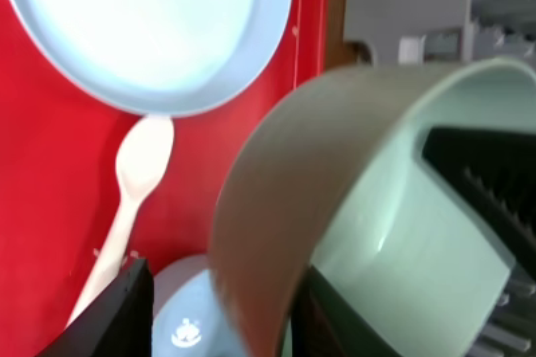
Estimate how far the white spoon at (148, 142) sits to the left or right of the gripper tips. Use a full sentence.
The lateral move that lines the hand up with the white spoon at (148, 142) is 4.5 cm to the left.

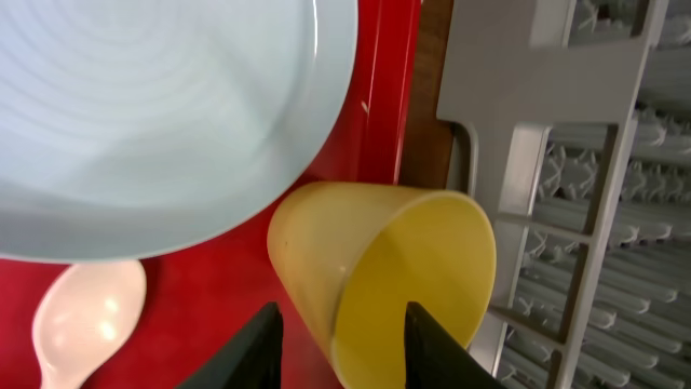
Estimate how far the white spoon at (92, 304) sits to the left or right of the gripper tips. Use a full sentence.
The lateral move that lines the hand up with the white spoon at (92, 304) is 9.5 cm to the left.

